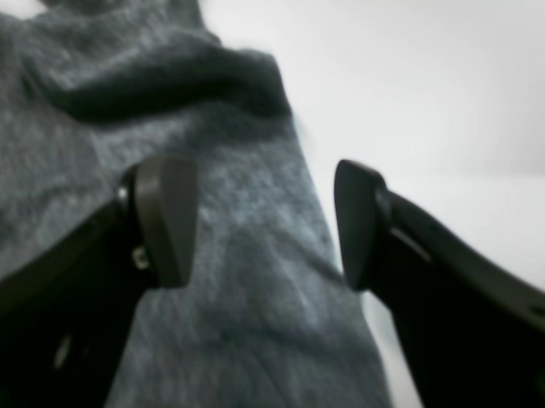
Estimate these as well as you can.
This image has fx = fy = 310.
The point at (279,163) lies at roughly 15.7 cm from the camera.
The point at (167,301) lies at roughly 14.8 cm from the camera.
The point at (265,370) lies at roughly 14.8 cm from the camera.
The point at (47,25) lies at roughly 15.3 cm from the camera.
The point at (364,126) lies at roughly 15.9 cm from the camera.
